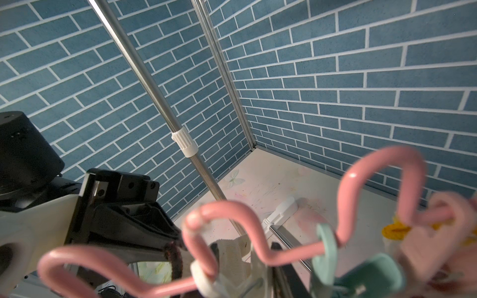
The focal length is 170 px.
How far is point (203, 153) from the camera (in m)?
0.82
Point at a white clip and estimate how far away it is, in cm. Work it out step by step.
Position in the image: (181, 137)
Endpoints: (177, 131), (193, 155)
Size in pixels = √((193 − 177)² + (155 − 131)²) = 29 px
Actual size ≈ 5.0 cm
Depth = focal length × actual size / size in pixels = 170 × 5.0 / 29 = 29.3 cm
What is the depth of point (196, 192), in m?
0.85
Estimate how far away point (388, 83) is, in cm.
35.5
